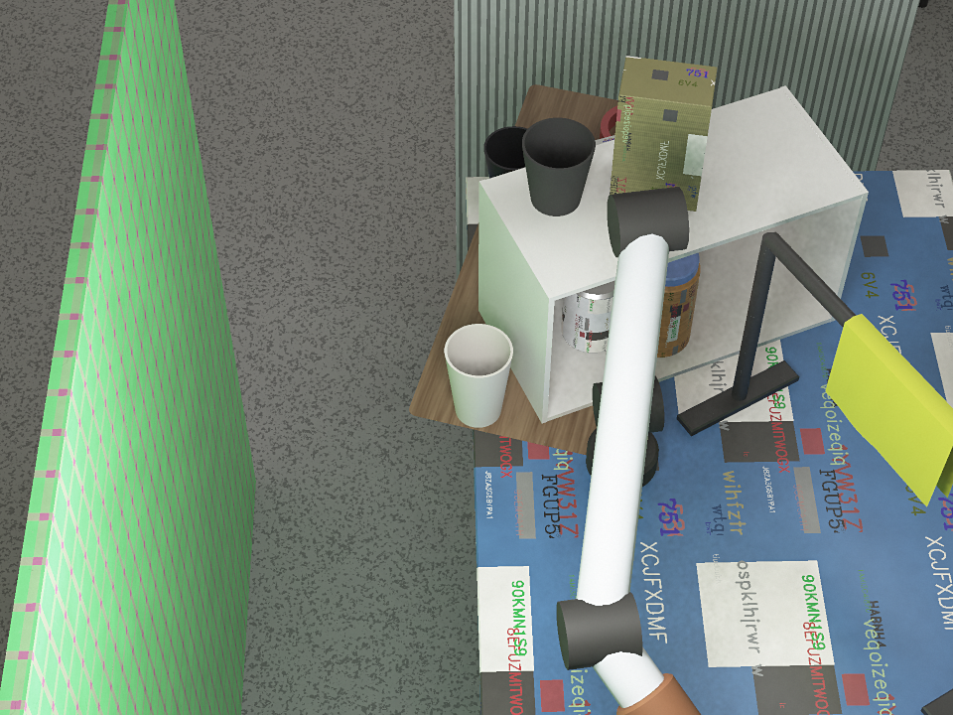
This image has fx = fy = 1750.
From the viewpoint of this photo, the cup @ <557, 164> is 6.5 ft away.
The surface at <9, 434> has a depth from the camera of 9.7 ft.
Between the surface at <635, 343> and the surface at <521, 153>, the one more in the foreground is the surface at <635, 343>.
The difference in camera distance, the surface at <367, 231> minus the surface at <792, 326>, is 3.6 ft.
